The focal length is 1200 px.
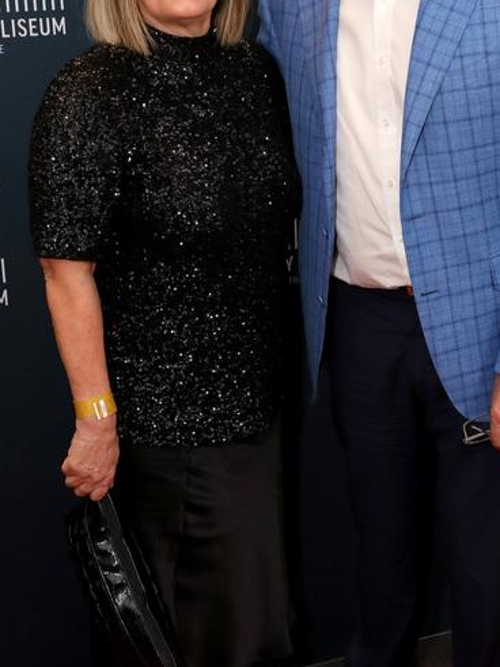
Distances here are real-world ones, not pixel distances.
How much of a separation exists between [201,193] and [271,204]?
0.49 ft

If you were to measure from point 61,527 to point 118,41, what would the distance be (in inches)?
46.1

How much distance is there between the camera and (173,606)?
220 cm

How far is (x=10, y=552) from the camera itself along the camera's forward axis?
268cm

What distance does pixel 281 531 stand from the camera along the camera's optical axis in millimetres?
2239

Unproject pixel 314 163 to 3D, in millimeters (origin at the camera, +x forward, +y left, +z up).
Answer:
(2168, -117, 309)

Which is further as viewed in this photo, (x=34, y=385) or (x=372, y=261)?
(x=34, y=385)

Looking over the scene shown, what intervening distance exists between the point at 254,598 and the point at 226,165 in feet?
2.64

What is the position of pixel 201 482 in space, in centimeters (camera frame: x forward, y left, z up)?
(214, 8, -26)

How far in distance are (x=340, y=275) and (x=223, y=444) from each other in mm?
407

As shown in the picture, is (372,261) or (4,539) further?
(4,539)

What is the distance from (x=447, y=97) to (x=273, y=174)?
1.07ft

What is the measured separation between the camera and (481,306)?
2096 mm

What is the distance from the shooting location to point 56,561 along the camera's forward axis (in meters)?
2.72

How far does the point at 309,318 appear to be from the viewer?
2337mm

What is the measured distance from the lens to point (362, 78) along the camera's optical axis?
6.90 feet

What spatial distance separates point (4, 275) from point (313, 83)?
31.6 inches

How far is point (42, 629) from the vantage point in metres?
2.76

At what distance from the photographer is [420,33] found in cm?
199

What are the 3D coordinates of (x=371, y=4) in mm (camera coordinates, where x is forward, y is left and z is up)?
(2107, -216, 585)
